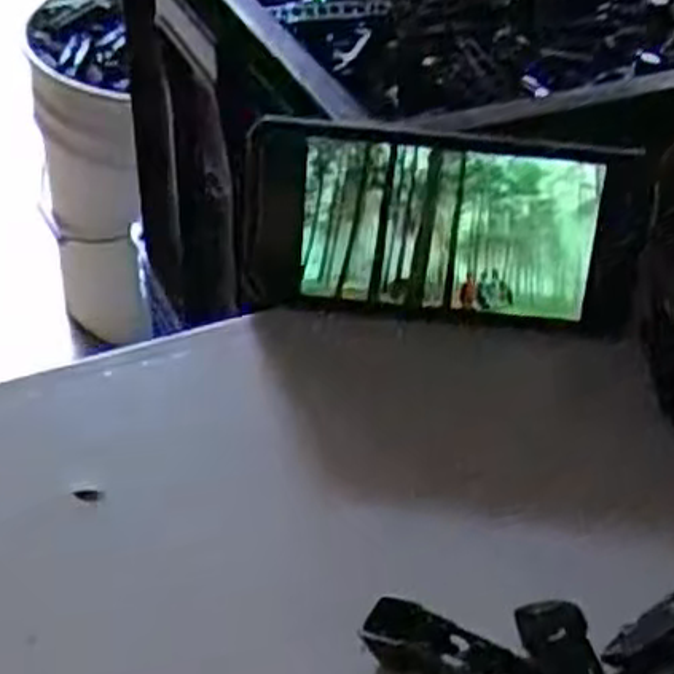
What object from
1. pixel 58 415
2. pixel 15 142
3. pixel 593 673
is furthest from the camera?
pixel 15 142

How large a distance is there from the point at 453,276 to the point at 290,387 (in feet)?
0.285

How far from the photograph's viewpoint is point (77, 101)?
109.4 centimetres

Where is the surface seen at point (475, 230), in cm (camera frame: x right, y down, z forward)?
(5.9, -4.5, 45.4)

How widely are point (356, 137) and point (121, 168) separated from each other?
2.461ft

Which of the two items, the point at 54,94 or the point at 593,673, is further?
the point at 54,94

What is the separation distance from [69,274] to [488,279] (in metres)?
0.898

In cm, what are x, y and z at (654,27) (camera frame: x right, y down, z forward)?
(21.0, -20.4, 70.3)

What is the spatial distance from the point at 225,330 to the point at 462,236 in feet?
0.356

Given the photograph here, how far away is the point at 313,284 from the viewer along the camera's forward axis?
0.473m

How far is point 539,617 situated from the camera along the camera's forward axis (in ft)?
1.122

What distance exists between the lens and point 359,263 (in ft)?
1.518

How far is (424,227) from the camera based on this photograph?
455 millimetres

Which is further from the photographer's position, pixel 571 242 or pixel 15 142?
pixel 15 142

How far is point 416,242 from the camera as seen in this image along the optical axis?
0.458 meters

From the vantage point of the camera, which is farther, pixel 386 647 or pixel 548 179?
pixel 548 179

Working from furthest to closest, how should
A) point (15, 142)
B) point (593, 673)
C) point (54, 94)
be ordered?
point (15, 142)
point (54, 94)
point (593, 673)

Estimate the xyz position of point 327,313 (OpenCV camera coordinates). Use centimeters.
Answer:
(-0.4, -1.0, 47.1)

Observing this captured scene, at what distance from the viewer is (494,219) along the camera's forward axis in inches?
17.73

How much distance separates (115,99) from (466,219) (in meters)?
0.708

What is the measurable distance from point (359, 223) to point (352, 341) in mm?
50

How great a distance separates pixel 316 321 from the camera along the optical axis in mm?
464

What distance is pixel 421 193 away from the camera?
449 millimetres
